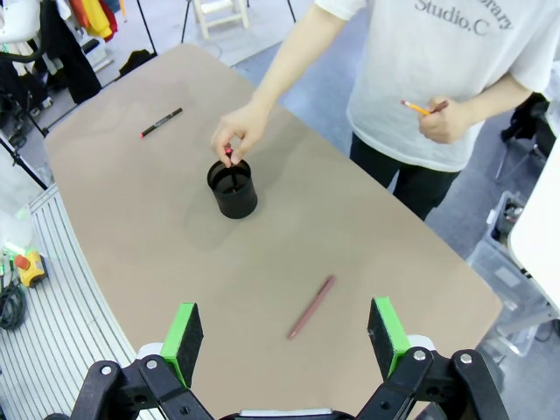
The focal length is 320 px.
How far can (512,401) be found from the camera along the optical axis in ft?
3.681

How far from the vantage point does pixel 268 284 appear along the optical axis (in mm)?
573

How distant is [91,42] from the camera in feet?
8.132

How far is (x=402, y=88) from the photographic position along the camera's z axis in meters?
0.615

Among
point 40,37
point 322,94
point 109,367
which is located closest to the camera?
point 109,367

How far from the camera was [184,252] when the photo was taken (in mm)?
611

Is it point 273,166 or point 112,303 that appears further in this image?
point 273,166

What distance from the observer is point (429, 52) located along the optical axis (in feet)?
1.645

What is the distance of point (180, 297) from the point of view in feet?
1.872

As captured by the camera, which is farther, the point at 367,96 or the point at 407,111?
the point at 367,96

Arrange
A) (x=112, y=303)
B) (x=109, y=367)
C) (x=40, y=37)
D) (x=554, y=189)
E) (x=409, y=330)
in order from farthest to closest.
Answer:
(x=40, y=37) > (x=554, y=189) > (x=112, y=303) > (x=409, y=330) > (x=109, y=367)

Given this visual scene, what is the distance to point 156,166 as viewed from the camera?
2.343 ft

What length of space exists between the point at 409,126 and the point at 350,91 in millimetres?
1603

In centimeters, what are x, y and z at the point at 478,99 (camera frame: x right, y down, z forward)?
(38.6, -23.2, 50.5)

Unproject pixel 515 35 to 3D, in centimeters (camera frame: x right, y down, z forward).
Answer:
(40.5, -31.4, 36.8)

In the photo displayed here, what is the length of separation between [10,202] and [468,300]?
7.839 feet

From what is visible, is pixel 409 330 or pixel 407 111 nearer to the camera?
pixel 409 330

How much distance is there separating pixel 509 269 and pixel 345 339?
1337 mm

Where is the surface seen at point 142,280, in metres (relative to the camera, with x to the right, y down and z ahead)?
(-0.277, 0.125, 0.589)

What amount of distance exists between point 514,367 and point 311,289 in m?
1.486

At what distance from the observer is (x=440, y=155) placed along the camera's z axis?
72.3cm

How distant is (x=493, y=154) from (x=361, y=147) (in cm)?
153.1

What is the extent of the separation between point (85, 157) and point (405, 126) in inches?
33.10
